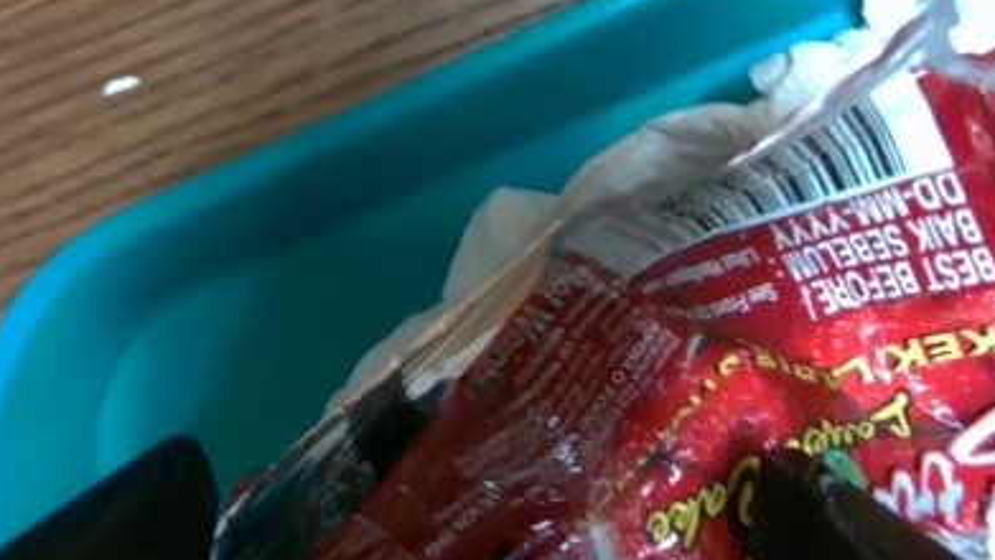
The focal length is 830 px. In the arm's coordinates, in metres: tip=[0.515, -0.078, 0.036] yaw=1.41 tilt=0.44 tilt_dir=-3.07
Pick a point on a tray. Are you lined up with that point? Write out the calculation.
Tray: at (192, 324)
Where the gripper would land: (477, 480)
Gap right in the picture: about -0.052 m
Gap up in the picture: about 0.009 m
Picture right, in the arm's axes = (cos(yaw), sin(yaw)) = (cos(1.41), sin(1.41)) = (0.160, 0.987)
Picture up, in the arm's axes = (-sin(yaw), cos(yaw)) = (-0.987, 0.160)
Move = gap right * picture right + gap up * picture up = -0.052 * (0.160, 0.987) + 0.009 * (-0.987, 0.160) = (-0.017, -0.050) m
Goal = tip + move = (0.515, -0.078) + (-0.017, -0.050) = (0.498, -0.128) m
Distance to move = sqrt((-0.017)^2 + (-0.050)^2) = 0.053 m
Lined up (within 0.02 m)? 0.053 >= 0.02, so no
